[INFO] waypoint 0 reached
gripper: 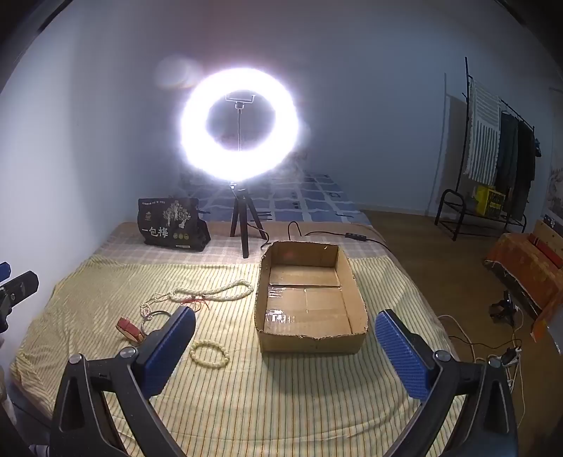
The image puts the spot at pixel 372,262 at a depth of 54 centimetres.
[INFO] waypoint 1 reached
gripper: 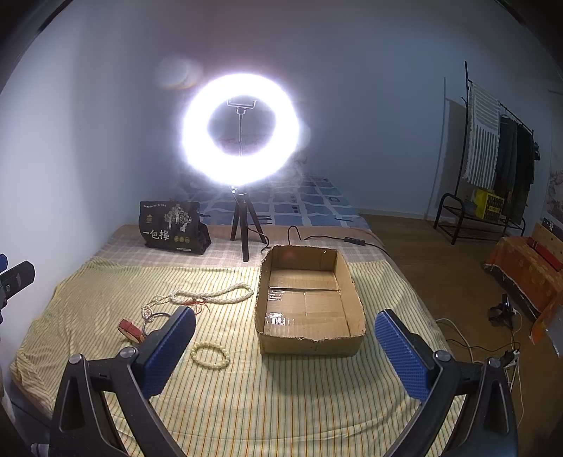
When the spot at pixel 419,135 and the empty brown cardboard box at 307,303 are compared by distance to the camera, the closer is the empty brown cardboard box at 307,303.
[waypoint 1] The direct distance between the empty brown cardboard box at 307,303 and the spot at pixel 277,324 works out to 8 centimetres.
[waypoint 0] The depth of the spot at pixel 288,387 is 26 centimetres.
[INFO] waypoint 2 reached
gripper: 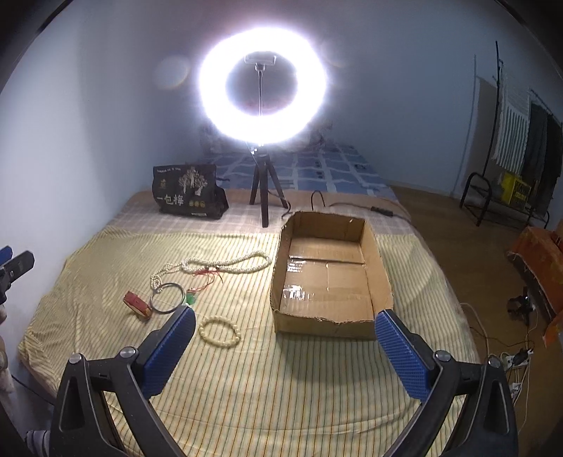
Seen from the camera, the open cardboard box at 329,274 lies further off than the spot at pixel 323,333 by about 12 centimetres.
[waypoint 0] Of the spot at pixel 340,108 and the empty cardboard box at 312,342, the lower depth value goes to the empty cardboard box at 312,342.
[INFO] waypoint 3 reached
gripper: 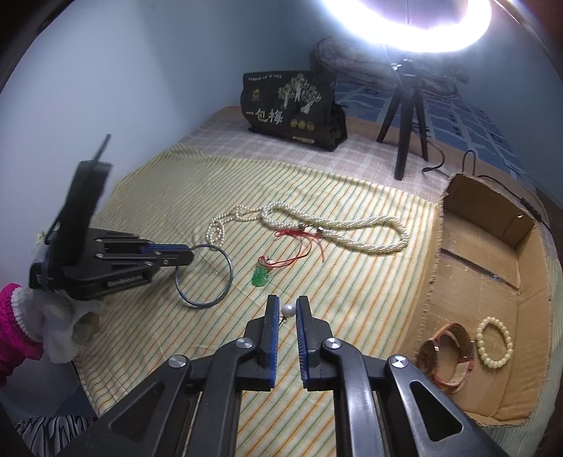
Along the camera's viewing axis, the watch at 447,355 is 14 centimetres out.
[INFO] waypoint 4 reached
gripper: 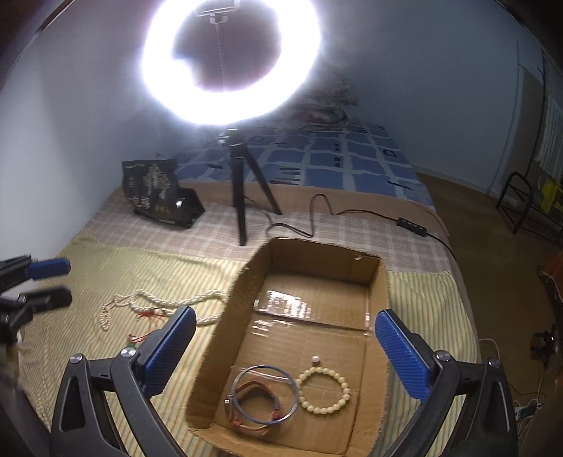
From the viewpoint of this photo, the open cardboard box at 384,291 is 24 centimetres away.
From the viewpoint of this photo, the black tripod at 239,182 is 36 centimetres away.
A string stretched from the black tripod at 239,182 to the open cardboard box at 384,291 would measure 28 centimetres.
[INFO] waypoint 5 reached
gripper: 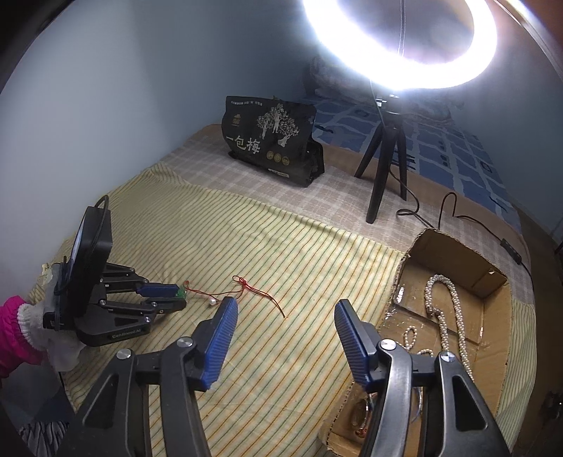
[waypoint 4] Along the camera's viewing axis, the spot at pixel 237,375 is 22 centimetres out.
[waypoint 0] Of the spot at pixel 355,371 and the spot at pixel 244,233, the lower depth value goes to the spot at pixel 355,371.
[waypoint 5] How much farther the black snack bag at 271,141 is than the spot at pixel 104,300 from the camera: 21 centimetres.
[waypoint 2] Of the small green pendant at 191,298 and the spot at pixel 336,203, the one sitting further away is the spot at pixel 336,203.
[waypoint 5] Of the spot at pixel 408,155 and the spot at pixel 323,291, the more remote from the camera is the spot at pixel 408,155.
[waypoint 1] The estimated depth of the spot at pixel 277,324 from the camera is 38 centimetres.
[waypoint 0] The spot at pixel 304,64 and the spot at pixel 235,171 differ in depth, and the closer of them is the spot at pixel 235,171.
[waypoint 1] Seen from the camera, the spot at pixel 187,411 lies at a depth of 22 centimetres.
